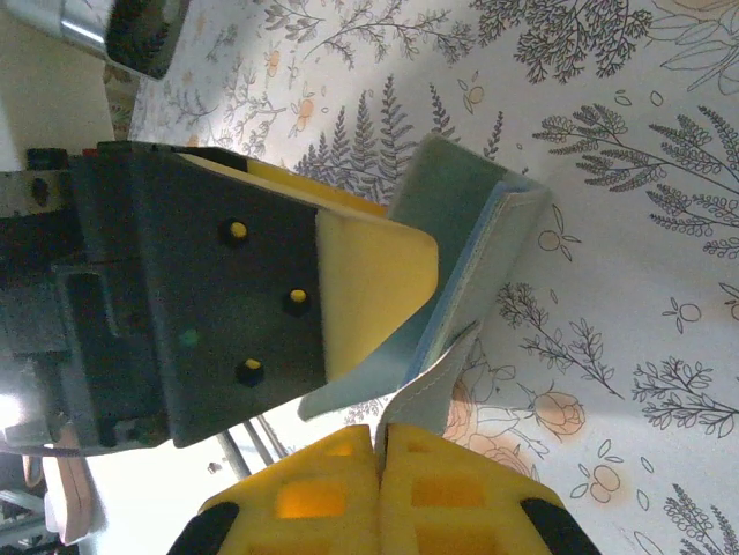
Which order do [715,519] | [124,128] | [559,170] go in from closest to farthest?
[715,519]
[559,170]
[124,128]

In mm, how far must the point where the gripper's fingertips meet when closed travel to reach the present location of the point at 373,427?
152

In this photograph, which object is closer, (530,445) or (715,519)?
(715,519)

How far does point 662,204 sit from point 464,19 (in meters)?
0.120

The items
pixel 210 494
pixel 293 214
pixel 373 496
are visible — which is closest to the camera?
pixel 373 496

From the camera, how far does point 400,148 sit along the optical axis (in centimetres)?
22.8

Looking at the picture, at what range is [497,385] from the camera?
18.8cm

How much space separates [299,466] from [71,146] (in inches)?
4.04

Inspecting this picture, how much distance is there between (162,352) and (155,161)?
0.036 metres

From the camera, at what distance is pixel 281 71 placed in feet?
1.001

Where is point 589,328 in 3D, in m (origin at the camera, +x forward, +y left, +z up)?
(0.163, -0.079, -0.019)

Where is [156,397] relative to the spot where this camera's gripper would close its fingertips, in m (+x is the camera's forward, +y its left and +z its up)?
(0.005, 0.049, 0.009)

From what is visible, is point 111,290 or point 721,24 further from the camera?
point 721,24

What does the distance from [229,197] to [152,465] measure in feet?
1.563

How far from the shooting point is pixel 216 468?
360mm

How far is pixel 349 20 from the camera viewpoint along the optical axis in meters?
0.257

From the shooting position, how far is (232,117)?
35.1 centimetres

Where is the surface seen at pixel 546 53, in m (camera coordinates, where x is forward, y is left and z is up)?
(0.175, -0.068, 0.087)

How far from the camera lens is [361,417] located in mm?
245

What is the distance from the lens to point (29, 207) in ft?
0.301

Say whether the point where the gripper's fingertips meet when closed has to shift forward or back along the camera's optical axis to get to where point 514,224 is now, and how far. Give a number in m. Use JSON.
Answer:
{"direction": "forward", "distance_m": 0.060}

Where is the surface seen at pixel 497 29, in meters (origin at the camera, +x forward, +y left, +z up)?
(0.190, -0.053, 0.105)

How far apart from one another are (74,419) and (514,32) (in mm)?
200

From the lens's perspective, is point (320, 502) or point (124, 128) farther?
point (124, 128)

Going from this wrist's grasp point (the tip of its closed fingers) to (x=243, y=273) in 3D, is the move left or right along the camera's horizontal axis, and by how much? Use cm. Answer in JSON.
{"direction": "left", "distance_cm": 2.6}

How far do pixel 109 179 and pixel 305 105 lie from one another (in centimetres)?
22.3

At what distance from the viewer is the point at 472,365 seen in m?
0.197
